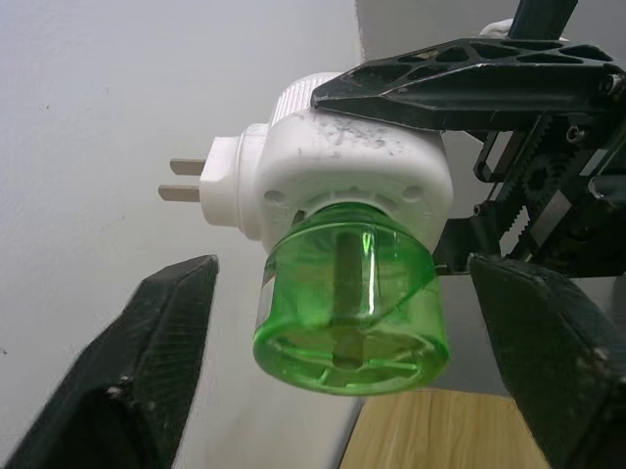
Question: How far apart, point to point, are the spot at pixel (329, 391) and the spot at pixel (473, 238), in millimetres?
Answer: 84

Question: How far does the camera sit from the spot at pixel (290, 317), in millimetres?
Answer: 82

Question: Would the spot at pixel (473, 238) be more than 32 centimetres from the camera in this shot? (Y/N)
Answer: N

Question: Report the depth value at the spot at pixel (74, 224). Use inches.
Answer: 9.1

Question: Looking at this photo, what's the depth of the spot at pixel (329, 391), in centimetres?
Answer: 9.5

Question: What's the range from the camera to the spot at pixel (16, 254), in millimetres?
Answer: 201

